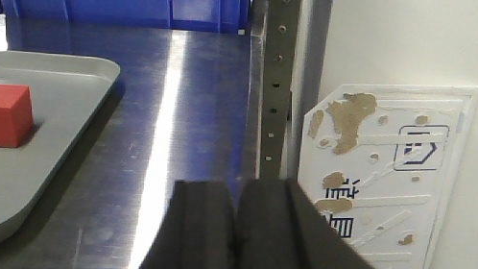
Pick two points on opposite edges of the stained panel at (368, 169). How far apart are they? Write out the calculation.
Real span ~ 31.4 cm
Opposite edges: (300, 150), (450, 193)
Span in pixels = sqrt((450 - 300)**2 + (193 - 150)**2) = 156 px
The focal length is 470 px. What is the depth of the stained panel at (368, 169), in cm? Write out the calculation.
Distance from the camera = focal length * real span / span in pixels = 470 * 31.4 / 156 = 94.6 cm
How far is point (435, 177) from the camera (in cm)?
91.4
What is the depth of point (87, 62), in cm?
47.0
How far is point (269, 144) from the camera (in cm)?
84.1
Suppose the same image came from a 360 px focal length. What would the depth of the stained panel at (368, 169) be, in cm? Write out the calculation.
Distance from the camera = focal length * real span / span in pixels = 360 * 31.4 / 156 = 72.5 cm
